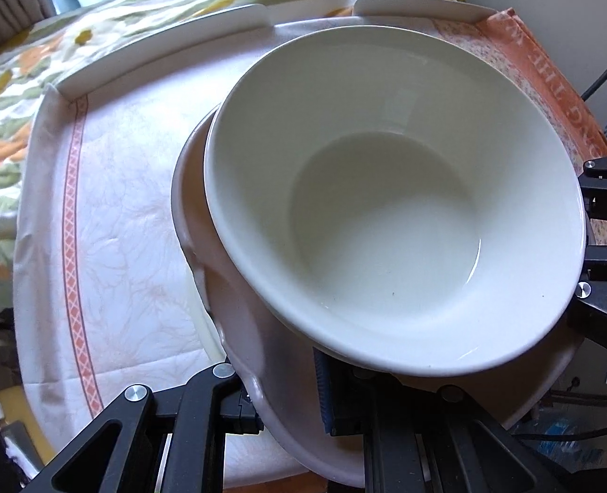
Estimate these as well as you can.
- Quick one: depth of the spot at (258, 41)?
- around 288 mm
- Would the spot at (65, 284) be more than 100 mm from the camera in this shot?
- yes
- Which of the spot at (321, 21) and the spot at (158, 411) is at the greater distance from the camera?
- the spot at (321, 21)
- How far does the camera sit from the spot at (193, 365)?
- around 185 mm
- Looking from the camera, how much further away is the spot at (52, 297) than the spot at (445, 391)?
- around 122 mm
